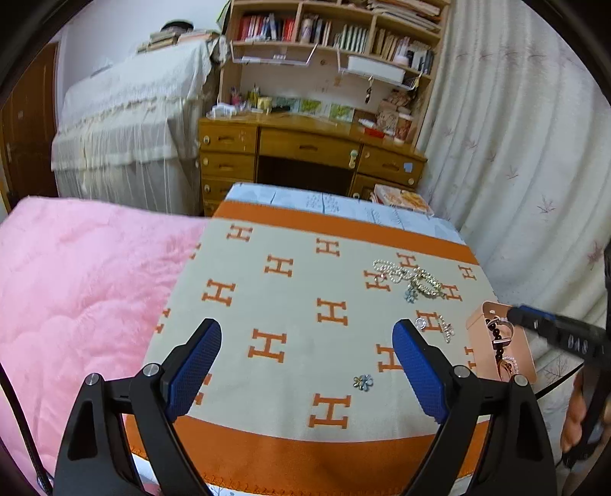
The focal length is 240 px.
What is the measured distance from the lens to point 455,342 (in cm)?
32.2

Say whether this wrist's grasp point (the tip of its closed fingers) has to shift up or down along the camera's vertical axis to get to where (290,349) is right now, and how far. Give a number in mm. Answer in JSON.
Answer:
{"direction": "down", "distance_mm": 83}

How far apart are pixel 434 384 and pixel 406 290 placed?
35.7 centimetres

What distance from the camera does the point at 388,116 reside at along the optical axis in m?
1.174

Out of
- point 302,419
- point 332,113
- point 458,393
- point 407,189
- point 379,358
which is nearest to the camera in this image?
point 458,393

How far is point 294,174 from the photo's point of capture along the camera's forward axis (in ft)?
3.827

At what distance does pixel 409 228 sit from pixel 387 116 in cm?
103.8

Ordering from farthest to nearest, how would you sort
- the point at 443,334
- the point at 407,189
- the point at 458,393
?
the point at 407,189 → the point at 443,334 → the point at 458,393

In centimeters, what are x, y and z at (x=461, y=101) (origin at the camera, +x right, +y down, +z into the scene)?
(70.5, -70.7, 69.8)

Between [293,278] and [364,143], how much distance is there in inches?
35.20

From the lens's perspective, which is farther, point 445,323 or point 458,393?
point 445,323

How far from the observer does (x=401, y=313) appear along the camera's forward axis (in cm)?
35.7

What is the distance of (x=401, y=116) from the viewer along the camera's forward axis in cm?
102.9

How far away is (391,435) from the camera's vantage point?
21.3 cm

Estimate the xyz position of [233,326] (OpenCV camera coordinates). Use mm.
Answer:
(-96, 92, 303)

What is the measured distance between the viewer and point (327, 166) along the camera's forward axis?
3.624ft

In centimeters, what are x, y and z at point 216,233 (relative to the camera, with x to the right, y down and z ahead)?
(-17.2, -5.1, 44.0)

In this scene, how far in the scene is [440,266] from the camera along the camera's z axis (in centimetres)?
46.5

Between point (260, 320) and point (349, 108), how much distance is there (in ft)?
4.955

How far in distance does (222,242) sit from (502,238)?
70.3cm

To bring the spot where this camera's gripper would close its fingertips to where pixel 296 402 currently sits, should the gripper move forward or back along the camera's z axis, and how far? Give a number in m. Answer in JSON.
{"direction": "forward", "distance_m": 0.109}

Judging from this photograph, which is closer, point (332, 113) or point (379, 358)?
point (379, 358)

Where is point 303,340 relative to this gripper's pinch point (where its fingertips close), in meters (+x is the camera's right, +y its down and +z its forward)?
(0.000, 0.075, 0.174)

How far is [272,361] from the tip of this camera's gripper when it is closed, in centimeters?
17.8

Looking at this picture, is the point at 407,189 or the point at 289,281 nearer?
the point at 289,281

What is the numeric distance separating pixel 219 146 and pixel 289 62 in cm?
61.9

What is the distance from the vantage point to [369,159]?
3.404ft
